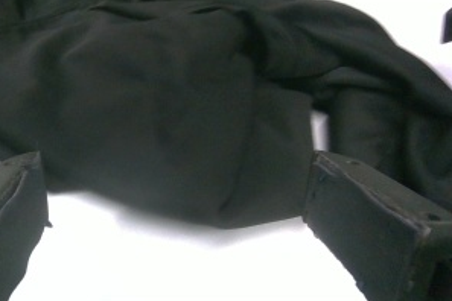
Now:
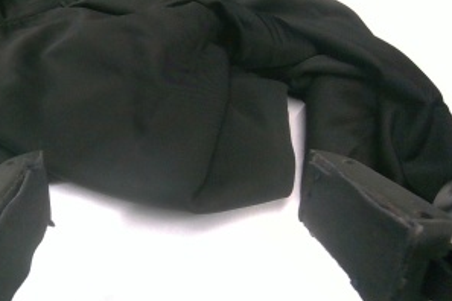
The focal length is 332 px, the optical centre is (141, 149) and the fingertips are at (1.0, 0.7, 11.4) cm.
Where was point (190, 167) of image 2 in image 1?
[216, 181]
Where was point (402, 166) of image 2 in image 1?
[429, 183]
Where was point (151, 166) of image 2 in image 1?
[175, 177]
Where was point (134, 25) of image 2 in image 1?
[158, 31]
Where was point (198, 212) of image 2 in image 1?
[224, 227]
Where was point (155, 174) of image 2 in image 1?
[179, 185]
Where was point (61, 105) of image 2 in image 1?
[82, 111]
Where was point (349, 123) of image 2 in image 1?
[373, 138]
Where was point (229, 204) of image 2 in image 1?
[254, 219]
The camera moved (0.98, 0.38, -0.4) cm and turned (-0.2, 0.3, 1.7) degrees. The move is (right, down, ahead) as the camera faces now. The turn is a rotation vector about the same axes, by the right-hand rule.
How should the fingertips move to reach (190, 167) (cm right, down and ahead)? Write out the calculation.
Same point in image 1: (216, 181)
Lens distortion: small
Corrected for the turn = (216, 181) rotated by (0.2, -0.3, -1.7) degrees = (215, 178)
Parallax in x = 215 − 190 = 25 px
Pixels from centre = 215 − 141 = 74 px
Depth = (focal length × move right − pixels from centre × move ahead) ÷ parallax = (332 × 0.98 − 74 × (-0.4)) ÷ 25 = (325.36 − (-29.6)) ÷ 25 = 354.96 ÷ 25 = 14.2 cm
Right of the camera = (x − centre x) × depth ÷ focal length = (190 − 141) × 14.2 ÷ 332 = 2.1 cm
Down from the camera = (y − centre y) × depth ÷ focal length = (167 − 149) × 14.2 ÷ 332 = 0.8 cm
From the fingertips = (right, down, depth) − fingertips = (2.1, 0.8, 14.2) − (1.0, 0.7, 11.4) = (1.1, 0.1, 2.8) cm
Between the fingers? no
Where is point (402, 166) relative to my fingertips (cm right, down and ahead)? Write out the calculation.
Same point in image 1: (429, 183)
Lens distortion: small
Corrected for the turn = (429, 183) rotated by (0.2, -0.3, -1.7) degrees = (427, 173)
Parallax in x = 427 − 402 = 25 px
Pixels from centre = 427 − 141 = 286 px
Depth = (focal length × move right − pixels from centre × move ahead) ÷ parallax = (332 × 0.98 − 286 × (-0.4)) ÷ 25 = (325.36 − (-114.4)) ÷ 25 = 439.76 ÷ 25 = 17.6 cm
Right of the camera ≈ 14.0 cm
Down from the camera ≈ 0.9 cm
From the fingertips = (right, down, depth) − fingertips = (14.0, 0.9, 17.6) − (1.0, 0.7, 11.4) = (13.0, 0.2, 6.2) cm
Between the fingers? no
